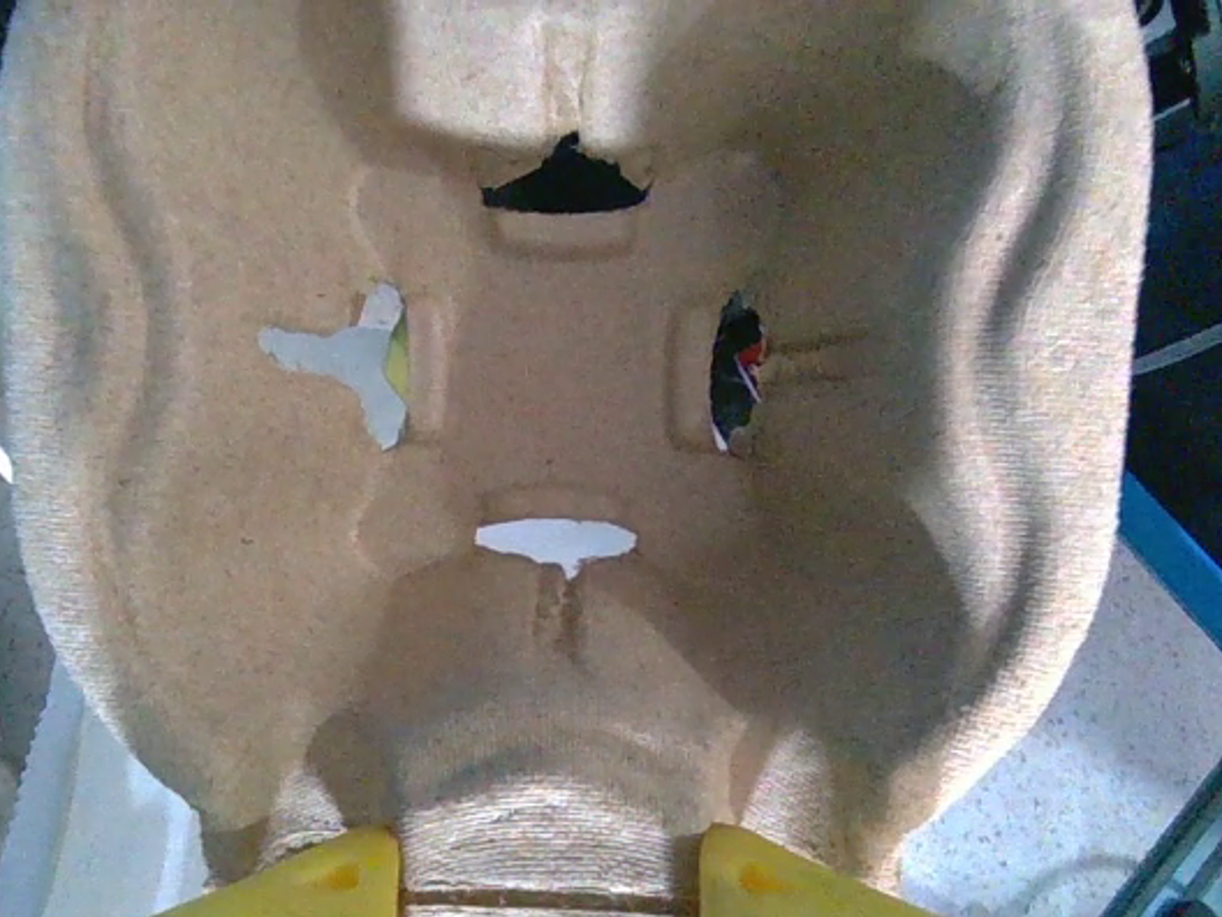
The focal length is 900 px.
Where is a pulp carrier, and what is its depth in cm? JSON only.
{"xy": [556, 461], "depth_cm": 12.0}
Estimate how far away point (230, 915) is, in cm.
7.3
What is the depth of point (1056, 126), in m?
0.076
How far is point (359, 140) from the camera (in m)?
0.103
